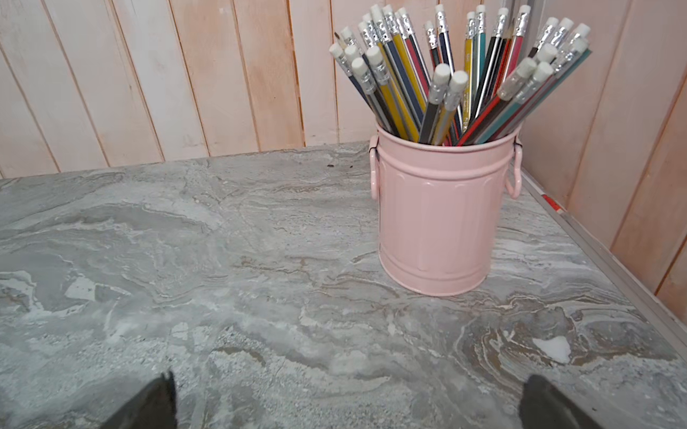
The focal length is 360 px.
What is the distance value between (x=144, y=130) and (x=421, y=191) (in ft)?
1.366

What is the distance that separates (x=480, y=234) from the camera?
0.238 metres

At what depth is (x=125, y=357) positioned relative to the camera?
25.0cm

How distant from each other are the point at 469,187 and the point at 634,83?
0.672 feet

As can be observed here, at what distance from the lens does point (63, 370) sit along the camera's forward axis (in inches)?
9.70

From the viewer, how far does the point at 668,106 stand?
26.3 cm

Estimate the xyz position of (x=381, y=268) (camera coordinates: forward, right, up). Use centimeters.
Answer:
(29.5, 3.1, -4.1)

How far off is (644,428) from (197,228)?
36.0 cm

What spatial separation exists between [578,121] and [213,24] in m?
0.418

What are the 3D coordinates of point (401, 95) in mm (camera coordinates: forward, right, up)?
(222, 36, 71)

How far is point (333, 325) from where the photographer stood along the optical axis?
0.838 ft

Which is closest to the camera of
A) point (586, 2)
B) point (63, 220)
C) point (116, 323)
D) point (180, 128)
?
point (116, 323)

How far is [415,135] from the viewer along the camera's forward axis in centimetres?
22.8

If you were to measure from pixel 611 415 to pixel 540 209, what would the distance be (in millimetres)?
182

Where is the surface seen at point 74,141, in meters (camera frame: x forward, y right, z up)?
(0.486, -0.362, 0.093)

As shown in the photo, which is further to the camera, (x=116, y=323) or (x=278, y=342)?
(x=116, y=323)

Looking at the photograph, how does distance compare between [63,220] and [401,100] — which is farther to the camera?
[63,220]

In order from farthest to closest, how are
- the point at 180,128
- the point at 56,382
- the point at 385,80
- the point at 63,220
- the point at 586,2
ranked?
the point at 180,128 > the point at 63,220 > the point at 586,2 > the point at 56,382 > the point at 385,80

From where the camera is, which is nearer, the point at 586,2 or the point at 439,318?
the point at 439,318

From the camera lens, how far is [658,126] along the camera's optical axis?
272 mm

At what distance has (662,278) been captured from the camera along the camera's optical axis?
0.284 metres

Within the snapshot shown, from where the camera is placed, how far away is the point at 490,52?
0.234 m

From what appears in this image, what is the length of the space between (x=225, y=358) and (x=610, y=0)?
1.376 feet
